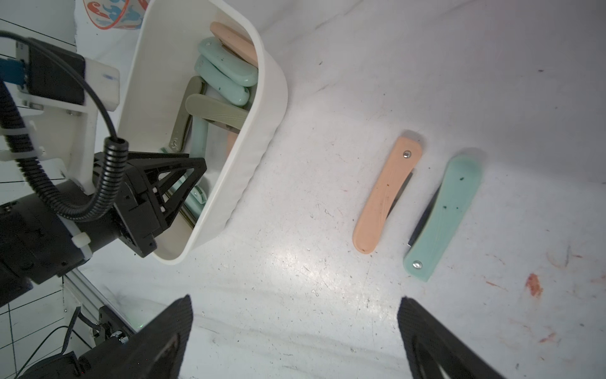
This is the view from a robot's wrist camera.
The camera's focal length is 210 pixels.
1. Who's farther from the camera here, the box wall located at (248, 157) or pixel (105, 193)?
box wall located at (248, 157)
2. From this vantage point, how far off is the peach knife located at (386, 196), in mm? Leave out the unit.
178
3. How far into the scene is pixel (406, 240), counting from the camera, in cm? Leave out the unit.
18.3
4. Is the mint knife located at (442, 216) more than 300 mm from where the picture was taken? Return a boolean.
false
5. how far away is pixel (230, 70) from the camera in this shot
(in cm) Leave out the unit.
21.8
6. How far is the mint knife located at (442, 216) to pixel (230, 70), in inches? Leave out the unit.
9.0
